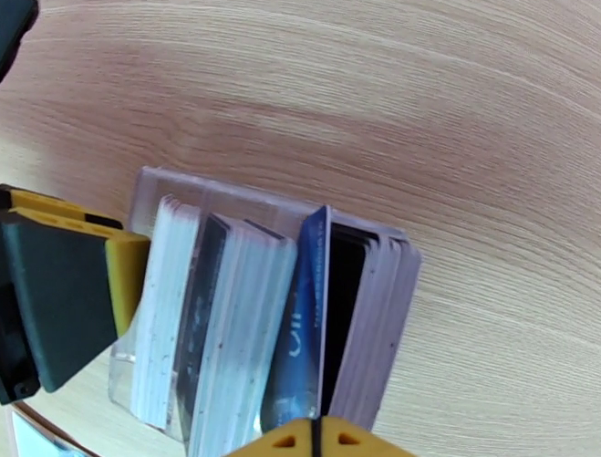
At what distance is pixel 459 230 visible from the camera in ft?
0.56

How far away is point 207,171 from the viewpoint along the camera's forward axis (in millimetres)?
180

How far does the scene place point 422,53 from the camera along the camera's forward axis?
6.62 inches

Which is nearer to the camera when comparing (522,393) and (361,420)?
(361,420)

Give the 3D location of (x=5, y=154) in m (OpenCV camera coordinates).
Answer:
(-0.201, -0.053, 0.194)

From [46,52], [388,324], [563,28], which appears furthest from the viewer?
[46,52]

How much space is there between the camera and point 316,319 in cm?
9.4

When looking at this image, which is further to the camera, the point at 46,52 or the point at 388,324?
the point at 46,52

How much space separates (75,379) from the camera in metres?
0.19

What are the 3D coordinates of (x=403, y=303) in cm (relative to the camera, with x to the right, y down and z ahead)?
(2.7, 2.0, 9.8)

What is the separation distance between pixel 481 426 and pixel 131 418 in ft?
0.66

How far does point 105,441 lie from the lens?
19.2cm

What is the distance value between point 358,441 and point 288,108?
0.15 m

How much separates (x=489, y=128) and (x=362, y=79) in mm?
66

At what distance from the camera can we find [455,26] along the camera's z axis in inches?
6.52

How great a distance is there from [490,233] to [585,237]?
0.06m

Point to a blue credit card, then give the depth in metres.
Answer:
(298, 332), 0.102 metres

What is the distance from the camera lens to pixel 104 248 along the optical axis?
0.11 metres
